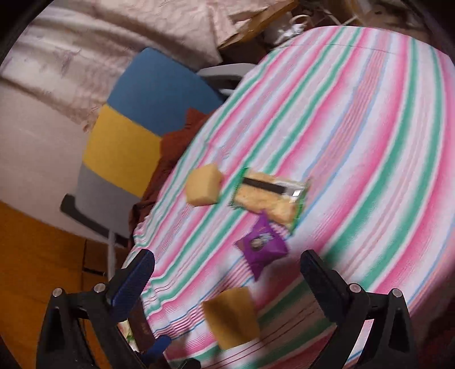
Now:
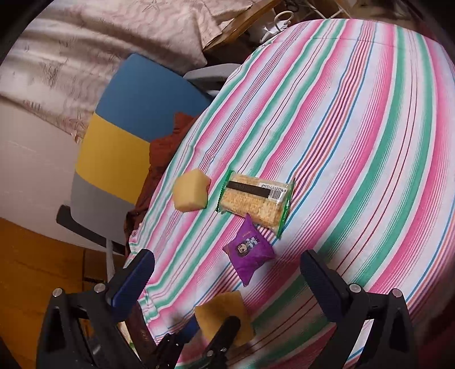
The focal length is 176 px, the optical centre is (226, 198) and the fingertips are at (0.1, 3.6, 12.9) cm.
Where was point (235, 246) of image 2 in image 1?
[248, 241]
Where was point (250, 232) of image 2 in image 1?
[265, 228]
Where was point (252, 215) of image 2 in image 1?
[267, 211]
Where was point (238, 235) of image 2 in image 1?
[252, 230]
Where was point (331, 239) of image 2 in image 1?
[342, 238]
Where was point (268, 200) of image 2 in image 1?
[283, 198]
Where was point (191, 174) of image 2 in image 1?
[206, 169]
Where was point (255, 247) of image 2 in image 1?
[270, 242]
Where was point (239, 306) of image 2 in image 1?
[246, 302]
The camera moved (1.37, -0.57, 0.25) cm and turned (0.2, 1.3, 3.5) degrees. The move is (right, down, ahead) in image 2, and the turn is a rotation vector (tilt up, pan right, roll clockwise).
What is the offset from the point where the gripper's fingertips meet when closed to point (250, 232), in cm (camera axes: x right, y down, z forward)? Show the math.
In image 1: (265, 228)
Lens distortion: small
Corrected for the turn = (265, 228) rotated by (-0.2, -1.3, -3.5) degrees = (263, 226)
Parallax in x = 263 − 250 = 13 px
Pixels from centre = 263 − 226 = 37 px
Depth = (focal length × move right − pixels from centre × move ahead) ÷ parallax = (176 × 1.37 − 37 × 0.25) ÷ 13 = (241.12 − 9.25) ÷ 13 = 231.87 ÷ 13 = 17.8 cm
Right of the camera = (x − centre x) × depth ÷ focal length = (250 − 226) × 17.8 ÷ 176 = 2.4 cm
Down from the camera = (y − centre y) × depth ÷ focal length = (232 − 198) × 17.8 ÷ 176 = 3.4 cm
From the fingertips = (right, down, depth) − fingertips = (2.4, 3.4, 17.8) − (0.1, 3.6, 12.9) = (2.3, -0.2, 4.9) cm
If I closed now, would that point be between the fingertips? no
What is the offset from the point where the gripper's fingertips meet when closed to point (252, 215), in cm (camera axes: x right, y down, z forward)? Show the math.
In image 1: (267, 211)
Lens distortion: small
Corrected for the turn = (267, 211) rotated by (-0.2, -1.3, -3.5) degrees = (264, 209)
Parallax in x = 264 − 252 = 12 px
Pixels from centre = 264 − 226 = 38 px
Depth = (focal length × move right − pixels from centre × move ahead) ÷ parallax = (176 × 1.37 − 38 × 0.25) ÷ 12 = (241.12 − 9.5) ÷ 12 = 231.62 ÷ 12 = 19.3 cm
Right of the camera = (x − centre x) × depth ÷ focal length = (252 − 226) × 19.3 ÷ 176 = 2.9 cm
Down from the camera = (y − centre y) × depth ÷ focal length = (215 − 198) × 19.3 ÷ 176 = 1.9 cm
From the fingertips = (right, down, depth) − fingertips = (2.9, 1.9, 19.3) − (0.1, 3.6, 12.9) = (2.8, -1.7, 6.4) cm
If I closed now, would that point be between the fingertips? no
